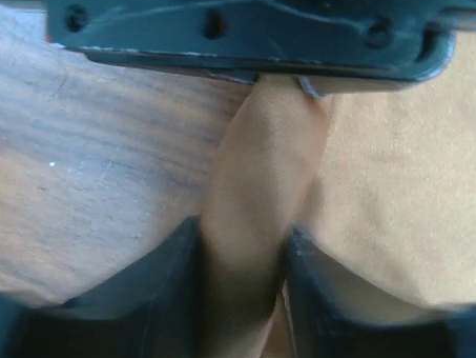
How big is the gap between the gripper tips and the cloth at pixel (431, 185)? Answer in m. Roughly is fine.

approx. 0.08 meters

